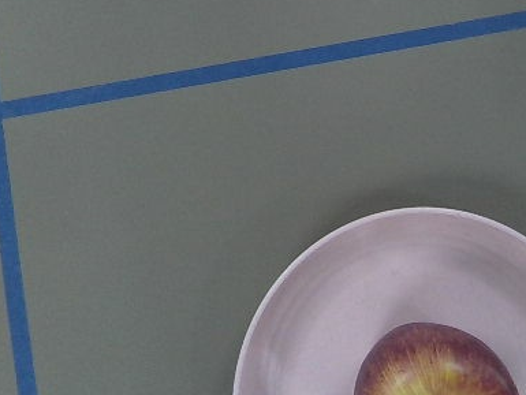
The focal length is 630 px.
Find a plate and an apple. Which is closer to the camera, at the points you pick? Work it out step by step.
Plate: at (320, 341), depth ~ 34.7 cm
Apple: at (439, 392), depth ~ 28.0 cm
Depths: 28.0 < 34.7
Answer: apple
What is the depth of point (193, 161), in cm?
36.2
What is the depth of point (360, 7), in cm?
37.5
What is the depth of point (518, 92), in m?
0.372
